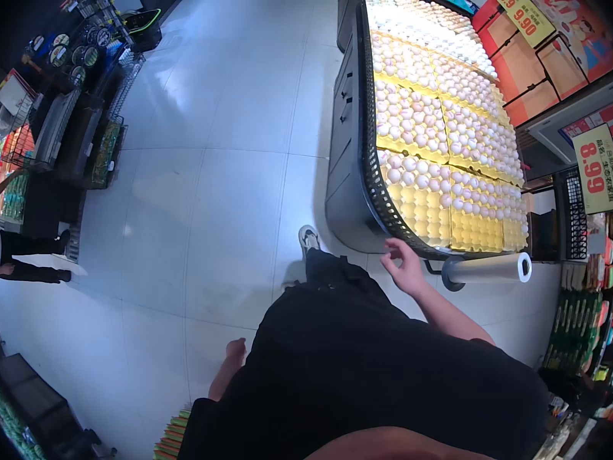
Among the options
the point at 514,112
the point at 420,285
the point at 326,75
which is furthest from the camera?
the point at 326,75

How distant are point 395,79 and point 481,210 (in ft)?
1.925

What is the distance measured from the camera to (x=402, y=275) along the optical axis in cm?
49.0

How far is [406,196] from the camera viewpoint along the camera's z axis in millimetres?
676

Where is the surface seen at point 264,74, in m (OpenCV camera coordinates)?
(-0.338, -1.256, 1.592)

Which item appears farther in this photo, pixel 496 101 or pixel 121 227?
pixel 121 227

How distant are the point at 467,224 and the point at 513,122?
748mm

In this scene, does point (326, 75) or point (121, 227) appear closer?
point (121, 227)

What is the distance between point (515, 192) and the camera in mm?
706

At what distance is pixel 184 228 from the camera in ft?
4.994

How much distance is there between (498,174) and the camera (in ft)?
2.347

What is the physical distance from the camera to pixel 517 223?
72.0 centimetres

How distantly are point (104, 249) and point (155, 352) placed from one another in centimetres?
98.6

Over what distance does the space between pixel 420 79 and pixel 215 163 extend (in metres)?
1.392

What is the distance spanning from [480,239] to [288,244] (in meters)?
1.146

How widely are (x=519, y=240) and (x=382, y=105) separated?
31.74 inches

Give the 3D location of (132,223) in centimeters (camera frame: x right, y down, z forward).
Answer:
(-137.7, -5.6, 150.2)

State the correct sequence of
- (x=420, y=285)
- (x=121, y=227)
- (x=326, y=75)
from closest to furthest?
(x=420, y=285) → (x=121, y=227) → (x=326, y=75)

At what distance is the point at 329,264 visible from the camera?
0.738 metres

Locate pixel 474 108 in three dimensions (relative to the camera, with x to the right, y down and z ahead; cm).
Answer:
(74.5, -54.2, 74.6)

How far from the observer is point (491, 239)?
0.692m

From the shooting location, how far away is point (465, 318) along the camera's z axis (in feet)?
1.270

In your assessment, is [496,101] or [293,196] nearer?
[496,101]
